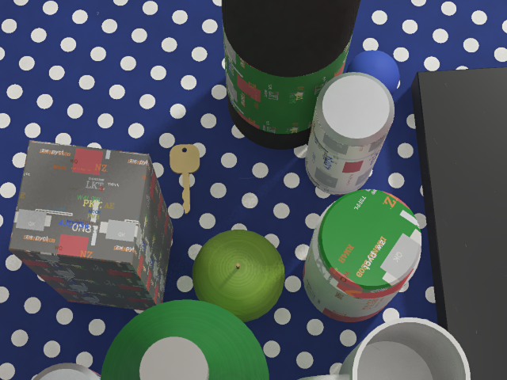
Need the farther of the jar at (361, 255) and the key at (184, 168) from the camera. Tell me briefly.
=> Probably the key.
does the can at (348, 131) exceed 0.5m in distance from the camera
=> Yes
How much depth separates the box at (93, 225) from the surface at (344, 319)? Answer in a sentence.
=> It's 0.165m deeper.
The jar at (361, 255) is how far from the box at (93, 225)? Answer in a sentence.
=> I get 0.171m.
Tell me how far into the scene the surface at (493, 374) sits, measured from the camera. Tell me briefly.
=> Somewhere near 0.703m.
